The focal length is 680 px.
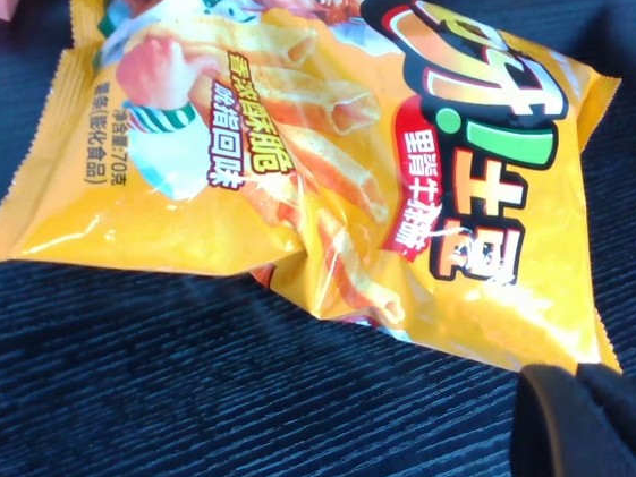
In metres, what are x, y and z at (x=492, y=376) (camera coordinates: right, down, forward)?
(0.082, 0.065, 0.324)

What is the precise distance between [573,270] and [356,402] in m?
0.107

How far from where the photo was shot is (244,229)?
0.244 meters

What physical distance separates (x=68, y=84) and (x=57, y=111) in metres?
0.012

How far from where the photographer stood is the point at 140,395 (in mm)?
275

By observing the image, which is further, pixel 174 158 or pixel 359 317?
pixel 359 317

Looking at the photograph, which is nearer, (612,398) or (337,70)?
(612,398)

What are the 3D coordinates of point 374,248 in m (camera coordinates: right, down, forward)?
(0.021, 0.004, 0.257)

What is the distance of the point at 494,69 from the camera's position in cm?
26.6

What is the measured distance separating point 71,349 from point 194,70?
122mm

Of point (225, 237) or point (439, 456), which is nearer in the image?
point (225, 237)

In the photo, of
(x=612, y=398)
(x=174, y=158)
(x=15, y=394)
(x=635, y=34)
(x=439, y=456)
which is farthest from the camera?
(x=635, y=34)

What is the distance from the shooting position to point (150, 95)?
22.7cm

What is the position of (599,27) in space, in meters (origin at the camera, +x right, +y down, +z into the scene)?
(0.160, -0.120, 0.398)

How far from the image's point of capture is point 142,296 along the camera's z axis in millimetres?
285

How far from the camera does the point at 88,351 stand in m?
0.274

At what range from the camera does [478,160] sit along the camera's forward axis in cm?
25.0

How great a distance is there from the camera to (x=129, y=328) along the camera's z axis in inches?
11.04

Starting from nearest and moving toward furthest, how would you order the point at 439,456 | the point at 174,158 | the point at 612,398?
the point at 612,398 → the point at 174,158 → the point at 439,456

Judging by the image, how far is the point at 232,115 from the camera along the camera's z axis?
23.6cm

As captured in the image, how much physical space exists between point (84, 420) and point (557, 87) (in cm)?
22.7
